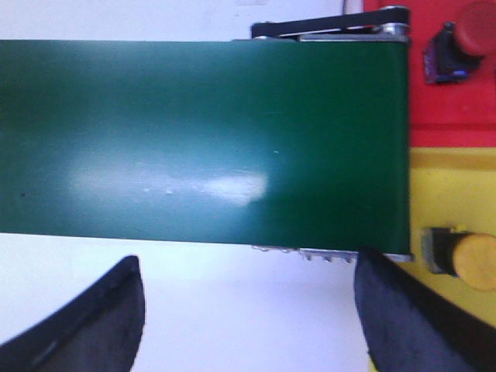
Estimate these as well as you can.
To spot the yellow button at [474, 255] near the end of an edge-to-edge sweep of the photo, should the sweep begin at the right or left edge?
left
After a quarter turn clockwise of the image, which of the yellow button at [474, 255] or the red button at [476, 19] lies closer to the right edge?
the red button
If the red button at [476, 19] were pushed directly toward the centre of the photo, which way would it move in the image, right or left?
left
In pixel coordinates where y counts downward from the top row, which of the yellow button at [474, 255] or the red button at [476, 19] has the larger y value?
the yellow button
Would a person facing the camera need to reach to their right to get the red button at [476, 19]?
no
